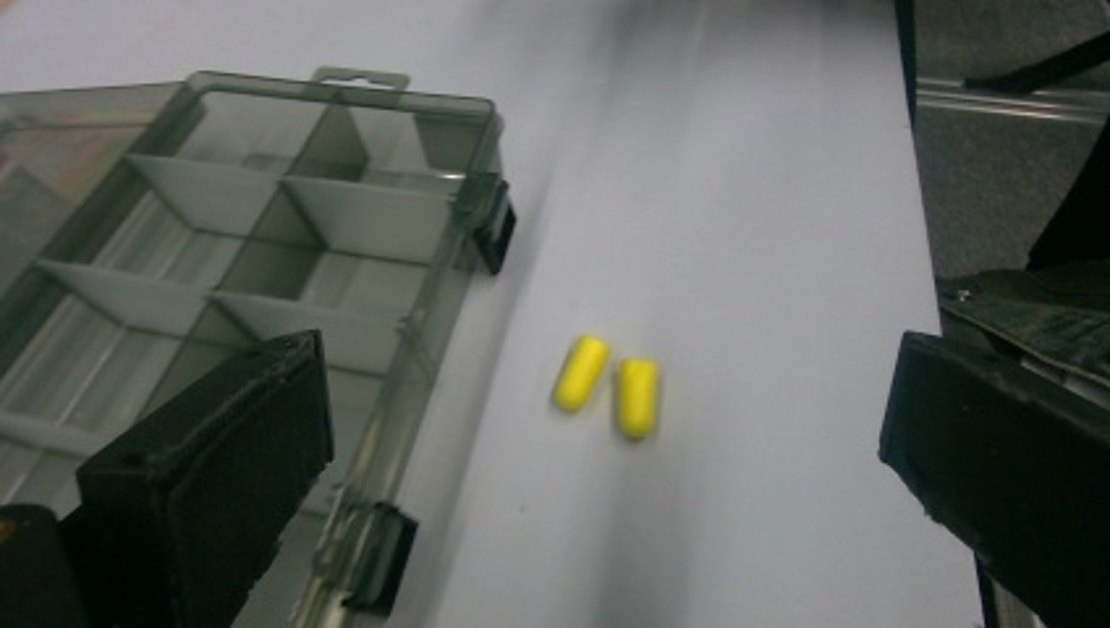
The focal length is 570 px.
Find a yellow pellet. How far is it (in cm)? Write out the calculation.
Pixel: (587, 359)
Edge pixels: (563, 408), (598, 338)
Size in pixels = sqrt((598 - 563)**2 + (408 - 338)**2) = 78 px
Physical size ~ 2.6 cm
Distance from the camera = focal length * physical size / size in pixels = 570 * 2.6 / 78 = 19.0 cm
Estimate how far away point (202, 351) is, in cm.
17.2
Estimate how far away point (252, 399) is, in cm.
6.7
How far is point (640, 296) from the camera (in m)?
0.214
